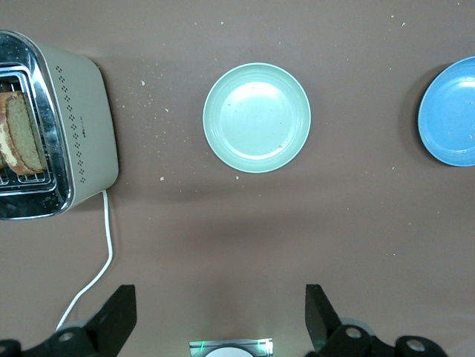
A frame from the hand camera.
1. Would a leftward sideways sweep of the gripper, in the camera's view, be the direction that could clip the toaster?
yes
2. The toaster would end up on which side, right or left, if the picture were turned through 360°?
left
